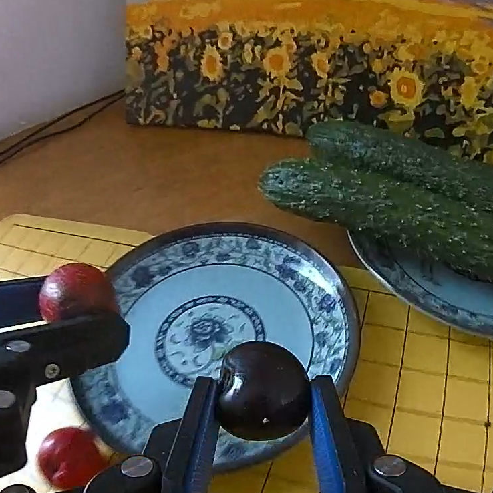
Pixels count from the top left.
depth of the sunflower painting located at (x=386, y=28) (inches)	11
d(the sunflower painting located at (x=386, y=28), the dark plum located at (x=264, y=391)) (inches)	12
width of the dark plum located at (x=264, y=391) (inches)	1
